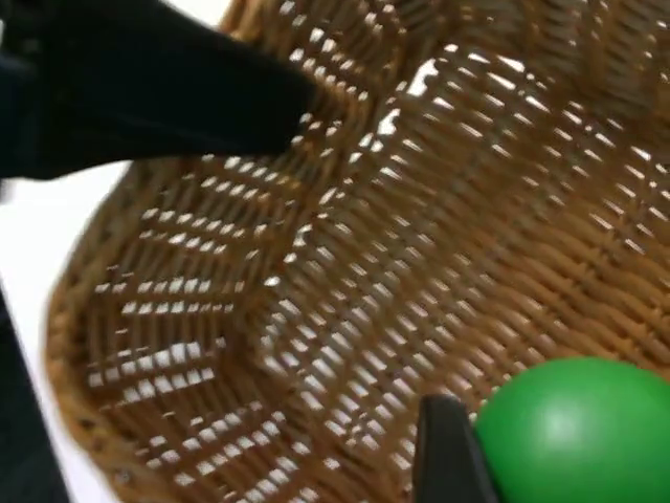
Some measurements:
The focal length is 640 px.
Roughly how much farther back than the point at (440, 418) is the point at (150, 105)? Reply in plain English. Depth difference is 44 millimetres.
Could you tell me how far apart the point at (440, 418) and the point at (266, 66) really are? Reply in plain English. My estimate is 109 millimetres.
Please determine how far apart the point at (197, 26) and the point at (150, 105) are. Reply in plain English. Approximately 22 millimetres.
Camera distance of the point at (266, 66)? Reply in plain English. Looks like 172 millimetres.
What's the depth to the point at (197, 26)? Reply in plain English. It's about 152 millimetres away.
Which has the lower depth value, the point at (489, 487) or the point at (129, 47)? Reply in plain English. The point at (489, 487), I think.
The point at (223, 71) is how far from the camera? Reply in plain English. That's 161 millimetres.
